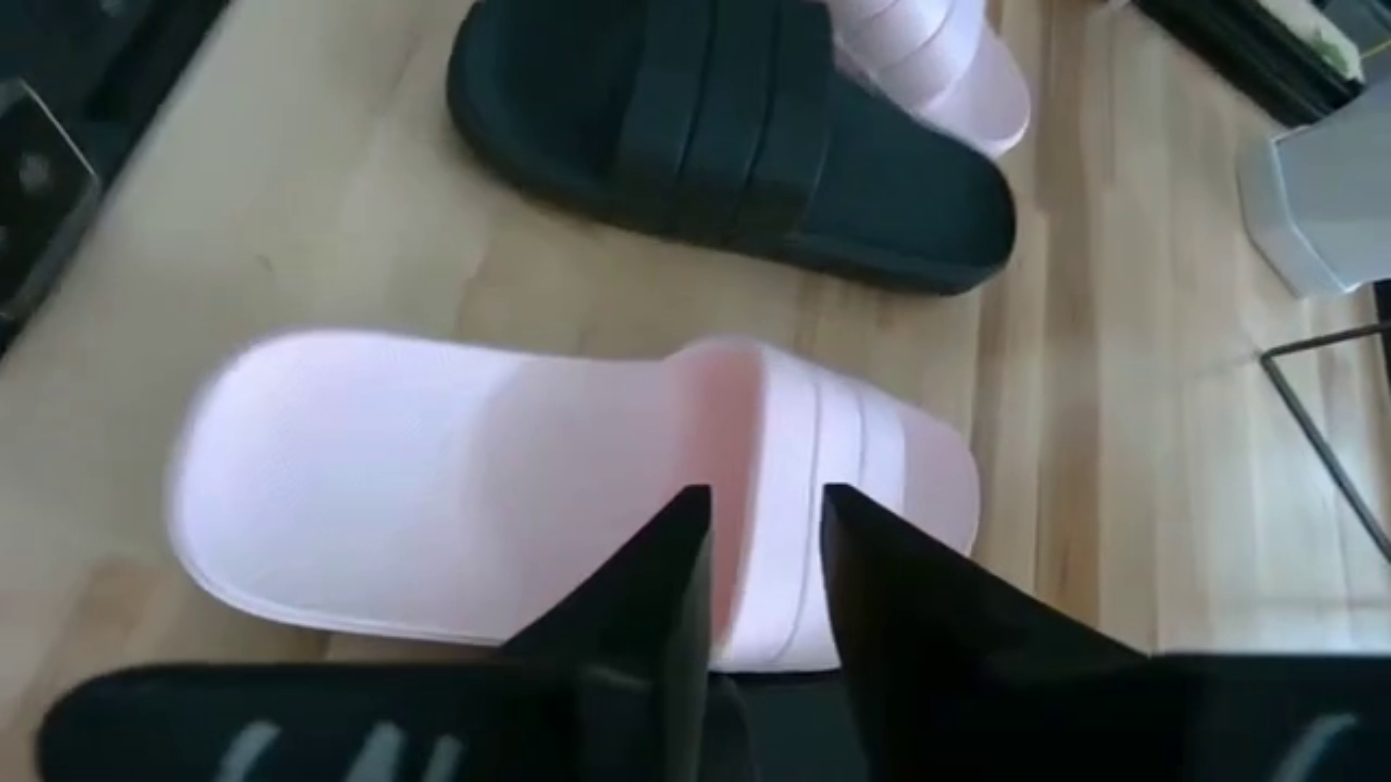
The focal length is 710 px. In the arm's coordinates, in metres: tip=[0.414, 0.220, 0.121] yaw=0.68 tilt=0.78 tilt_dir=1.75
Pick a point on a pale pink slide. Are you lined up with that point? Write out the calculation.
Pale pink slide: at (418, 478)
Where the gripper would land if lowered vertically: (569, 564)
Error right in the image ≈ -0.048 m
Error up in the image ≈ 0.019 m
Image right, in the arm's axes = (cos(yaw), sin(yaw)) = (cos(0.68), sin(0.68)) = (0.778, 0.629)
Image up, in the arm's axes = (-sin(yaw), cos(yaw)) = (-0.629, 0.778)
Move = error right × image right + error up × image up = -0.048 × (0.778, 0.629) + 0.019 × (-0.629, 0.778) = (-0.049, -0.015) m
Target = tip + move = (0.414, 0.220) + (-0.049, -0.015) = (0.365, 0.205) m
Distance to move = √((-0.049)² + (-0.015)²) = 0.051 m
Lined up (within 0.02 m)? 0.051 ≥ 0.02, so no
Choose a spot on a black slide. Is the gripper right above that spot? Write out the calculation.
Black slide: at (663, 111)
Where the gripper would land if lowered vertically: (569, 564)
Error right in the image ≈ 0.011 m
Error up in the image ≈ 0.139 m
Image right, in the arm's axes = (cos(yaw), sin(yaw)) = (cos(0.68), sin(0.68)) = (0.778, 0.629)
Image up, in the arm's axes = (-sin(yaw), cos(yaw)) = (-0.629, 0.778)
Move = error right × image right + error up × image up = 0.011 × (0.778, 0.629) + 0.139 × (-0.629, 0.778) = (-0.079, 0.115) m
Target = tip + move = (0.414, 0.220) + (-0.079, 0.115) = (0.335, 0.335) m
Distance to move = √((-0.079)² + 0.115²) = 0.140 m
Lined up (within 0.02 m)? 0.140 ≥ 0.02, so no
